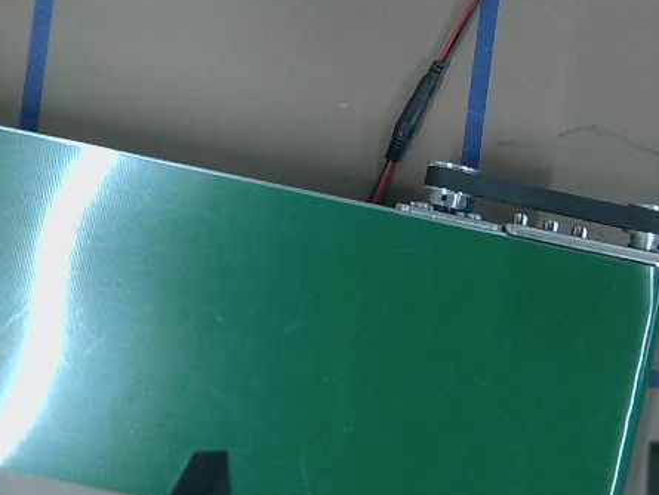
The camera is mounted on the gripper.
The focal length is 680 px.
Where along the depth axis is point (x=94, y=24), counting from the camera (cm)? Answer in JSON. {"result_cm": 37.7}
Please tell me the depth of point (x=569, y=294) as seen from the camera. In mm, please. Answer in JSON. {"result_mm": 305}
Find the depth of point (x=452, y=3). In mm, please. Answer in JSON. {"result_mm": 364}
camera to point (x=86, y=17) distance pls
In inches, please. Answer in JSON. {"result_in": 14.8}
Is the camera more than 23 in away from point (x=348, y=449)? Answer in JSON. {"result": false}
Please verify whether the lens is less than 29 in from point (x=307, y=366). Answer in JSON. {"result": true}
